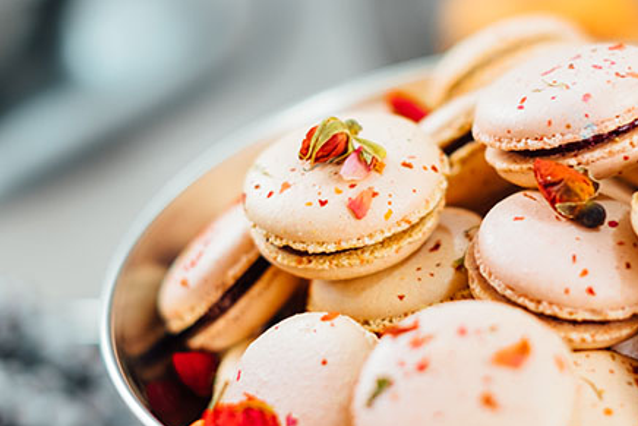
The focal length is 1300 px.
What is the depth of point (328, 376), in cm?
27.2
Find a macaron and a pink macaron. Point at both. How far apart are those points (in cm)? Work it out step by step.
Macaron: at (346, 201), depth ≈ 29.3 cm
Pink macaron: at (578, 111), depth ≈ 28.8 cm
Offset in the image plane ≈ 5.6 cm
Depth offset = 29.3 − 28.8 = 0.5 cm
Distance = √(offset in the image plane² + depth offset²) = √(5.6² + 0.5²) = 5.6 cm
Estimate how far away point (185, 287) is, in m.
0.331
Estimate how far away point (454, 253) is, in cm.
30.9
